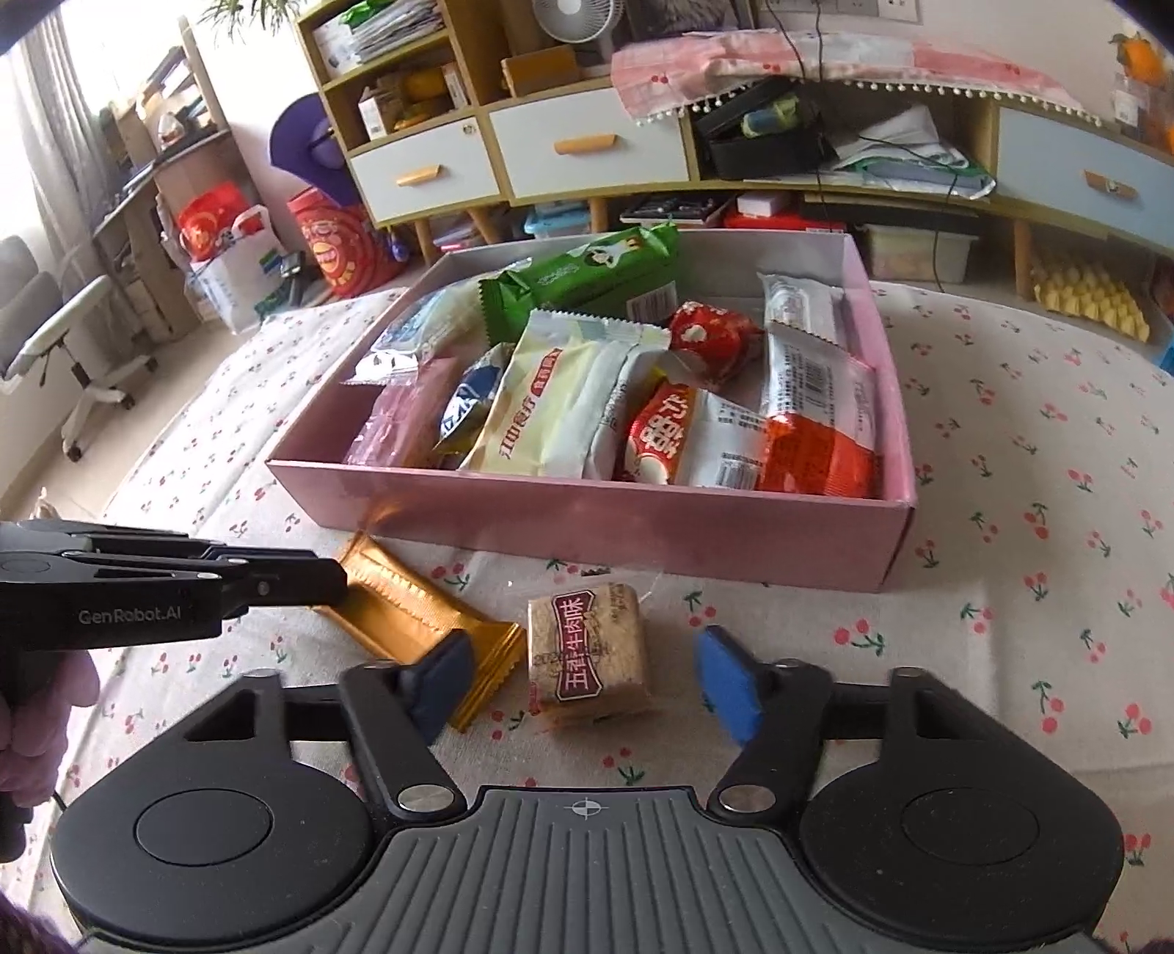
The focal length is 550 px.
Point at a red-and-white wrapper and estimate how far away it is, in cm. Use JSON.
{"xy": [815, 400], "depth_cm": 17.3}
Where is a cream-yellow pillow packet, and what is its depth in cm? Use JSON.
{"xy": [557, 396], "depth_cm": 20.5}
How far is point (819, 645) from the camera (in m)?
0.159
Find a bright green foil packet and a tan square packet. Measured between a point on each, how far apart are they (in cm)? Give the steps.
Bright green foil packet: pixel (579, 275), depth ≈ 24.8 cm
Tan square packet: pixel (591, 652), depth ≈ 15.5 cm
Difference in the image plane ≈ 15.3 cm
Depth difference = 24.8 - 15.5 = 9.3 cm
Total distance = sqrt(difference in the image plane^2 + depth difference^2) = sqrt(15.3^2 + 9.3^2) = 17.9 cm
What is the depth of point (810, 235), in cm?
25.5
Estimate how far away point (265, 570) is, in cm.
15.5
